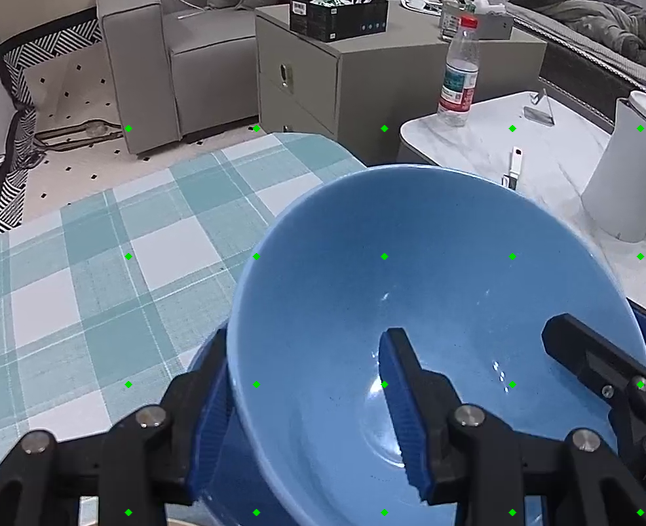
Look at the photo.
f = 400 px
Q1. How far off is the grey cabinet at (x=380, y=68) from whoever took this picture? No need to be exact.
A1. ~0.72 m.

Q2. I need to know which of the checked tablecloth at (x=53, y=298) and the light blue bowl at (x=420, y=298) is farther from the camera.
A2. The checked tablecloth.

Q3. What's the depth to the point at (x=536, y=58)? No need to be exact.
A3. ~0.93 m.

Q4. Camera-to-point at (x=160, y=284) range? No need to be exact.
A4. ~0.36 m.

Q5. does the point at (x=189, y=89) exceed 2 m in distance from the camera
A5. No.

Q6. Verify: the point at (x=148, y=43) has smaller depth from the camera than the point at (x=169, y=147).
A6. Yes.

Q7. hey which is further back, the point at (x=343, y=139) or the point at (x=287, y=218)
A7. The point at (x=343, y=139).

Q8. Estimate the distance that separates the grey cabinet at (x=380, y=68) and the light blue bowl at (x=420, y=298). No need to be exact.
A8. ~0.66 m.

